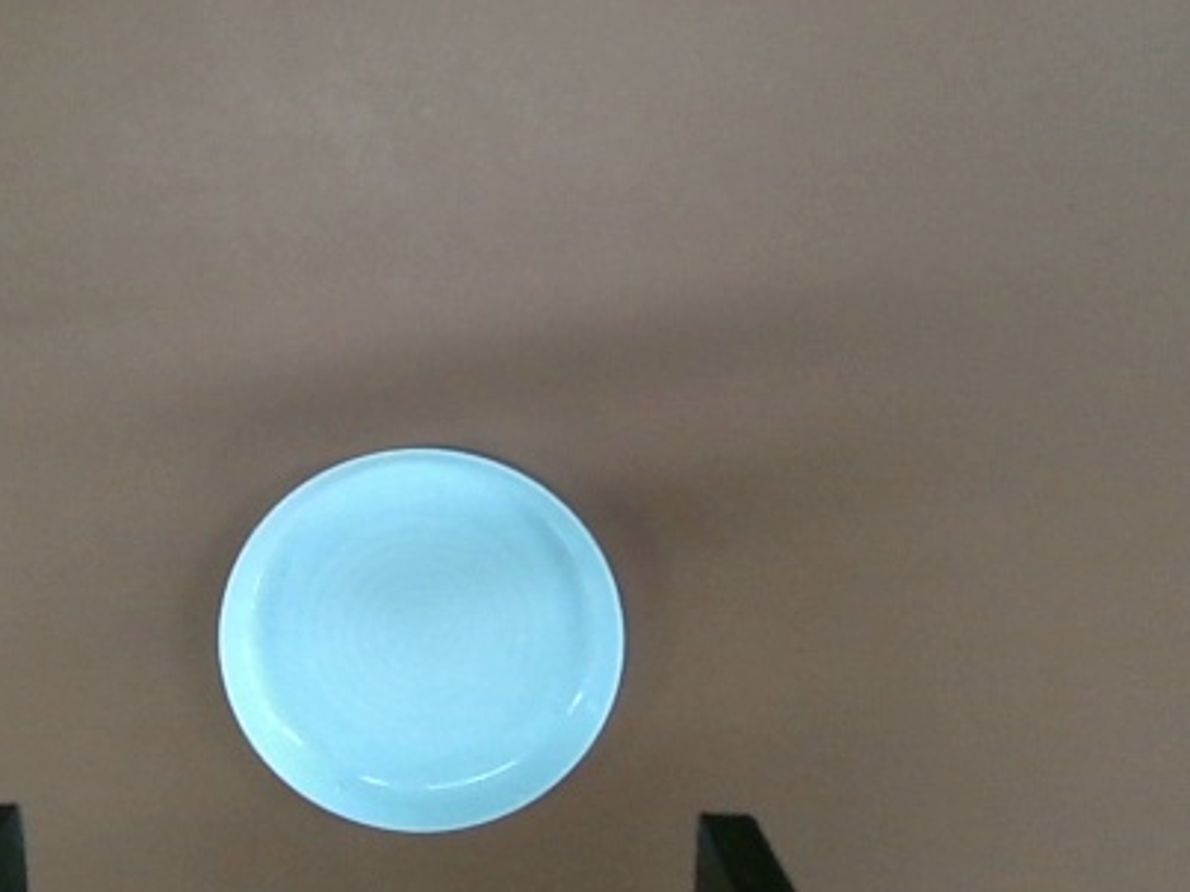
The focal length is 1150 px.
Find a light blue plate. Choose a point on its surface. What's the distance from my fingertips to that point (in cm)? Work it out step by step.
Where the fingertips would meet: pixel (372, 843), depth ~ 16.4 cm
Light blue plate: pixel (423, 615), depth ~ 53.6 cm
Ahead = object depth - fingertip depth = 53.6 - 16.4 = 37.2 cm
Right of the fingertips ~ 0.0 cm
Down from the fingertips ~ 2.9 cm
Total distance = sqrt(ahead**2 + right**2 + down**2) = sqrt(37.2**2 + 0.0**2 + 2.9**2) = 37.3 cm
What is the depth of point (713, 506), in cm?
52.8
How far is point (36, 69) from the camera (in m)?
0.499
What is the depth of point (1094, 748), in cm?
54.5
